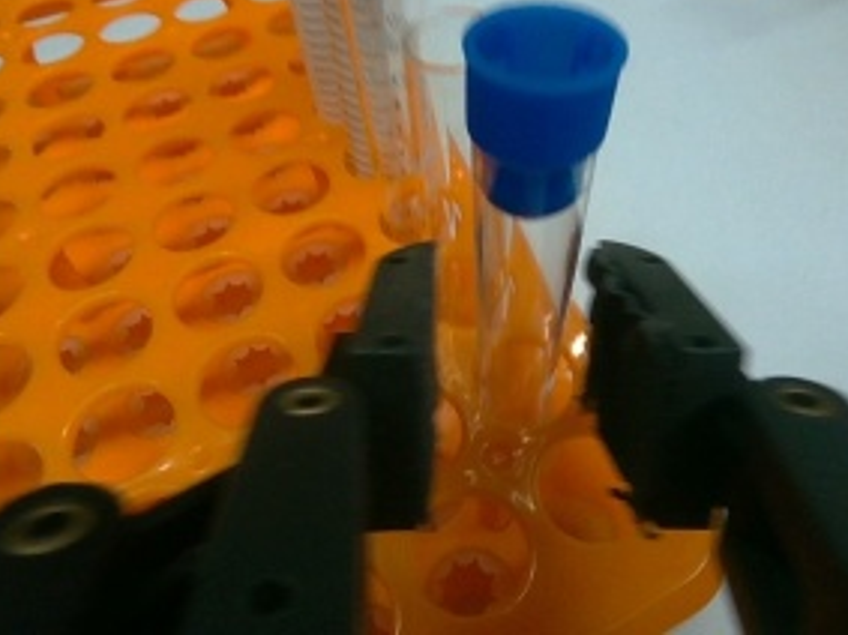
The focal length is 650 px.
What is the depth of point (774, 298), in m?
0.19
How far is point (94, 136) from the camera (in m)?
0.17
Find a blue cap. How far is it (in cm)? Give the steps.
Pixel: (546, 52)
Edge pixels: (546, 4), (546, 214)
Apparent size = 214 − 4 = 210 px
Actual size ≈ 2.0 cm
Distance from the camera = focal length × actual size / apparent size = 650 × 2.0 / 210 = 6.2 cm
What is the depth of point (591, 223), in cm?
20.6
